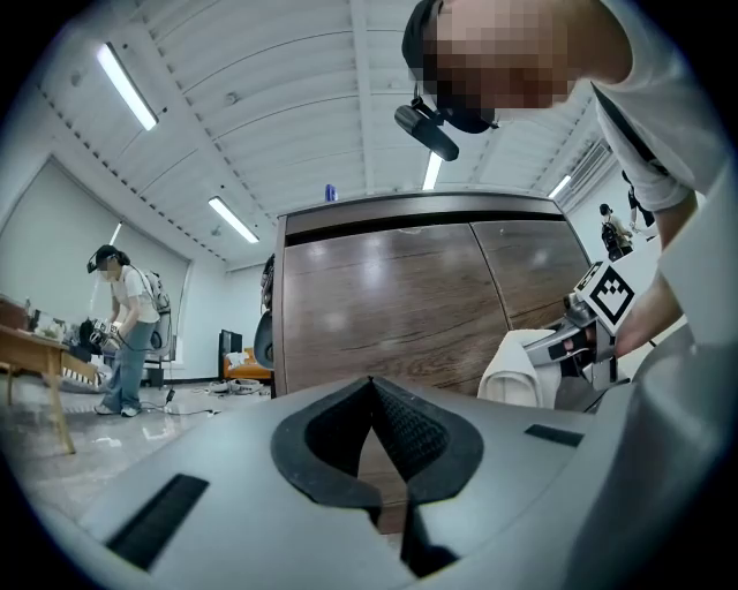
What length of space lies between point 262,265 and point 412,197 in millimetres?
4742

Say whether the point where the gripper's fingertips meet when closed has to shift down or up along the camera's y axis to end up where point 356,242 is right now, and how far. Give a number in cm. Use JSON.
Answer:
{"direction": "up", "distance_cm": 14.2}

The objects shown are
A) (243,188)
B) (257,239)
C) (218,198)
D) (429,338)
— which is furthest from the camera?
(257,239)

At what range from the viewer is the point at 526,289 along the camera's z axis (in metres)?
0.263

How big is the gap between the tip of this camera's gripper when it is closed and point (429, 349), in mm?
164

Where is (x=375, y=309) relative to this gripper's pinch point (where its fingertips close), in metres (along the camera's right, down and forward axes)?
(0.002, -0.025, 0.160)

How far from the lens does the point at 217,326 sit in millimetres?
3485

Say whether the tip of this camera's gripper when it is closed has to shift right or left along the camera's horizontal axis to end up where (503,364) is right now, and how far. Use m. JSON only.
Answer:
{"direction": "right", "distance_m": 0.159}

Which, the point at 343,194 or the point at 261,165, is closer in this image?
the point at 261,165

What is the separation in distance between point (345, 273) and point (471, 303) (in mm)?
217

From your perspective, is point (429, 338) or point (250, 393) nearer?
point (429, 338)

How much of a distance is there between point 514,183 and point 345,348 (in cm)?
465.6

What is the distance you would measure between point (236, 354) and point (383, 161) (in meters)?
4.546

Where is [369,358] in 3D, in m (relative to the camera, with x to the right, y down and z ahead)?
(0.001, 0.100, 0.247)

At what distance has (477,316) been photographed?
0.257 m

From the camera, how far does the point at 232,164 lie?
1770 millimetres

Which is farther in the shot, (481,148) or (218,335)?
(218,335)

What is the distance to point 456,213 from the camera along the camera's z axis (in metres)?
0.321

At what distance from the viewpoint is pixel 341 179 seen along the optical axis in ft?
8.271

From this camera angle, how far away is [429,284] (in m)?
0.279

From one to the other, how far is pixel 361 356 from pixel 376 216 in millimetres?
256

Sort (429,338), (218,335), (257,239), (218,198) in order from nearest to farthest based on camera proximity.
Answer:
(429,338), (218,198), (257,239), (218,335)

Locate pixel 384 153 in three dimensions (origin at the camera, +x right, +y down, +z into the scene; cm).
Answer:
(23.4, -203.6, 217.3)

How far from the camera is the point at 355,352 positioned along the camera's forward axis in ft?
0.825

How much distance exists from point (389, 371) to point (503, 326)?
20.5 centimetres

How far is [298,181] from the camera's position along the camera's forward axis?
2.389 m

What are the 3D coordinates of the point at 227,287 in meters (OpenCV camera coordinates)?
(-3.790, -0.106, 3.940)
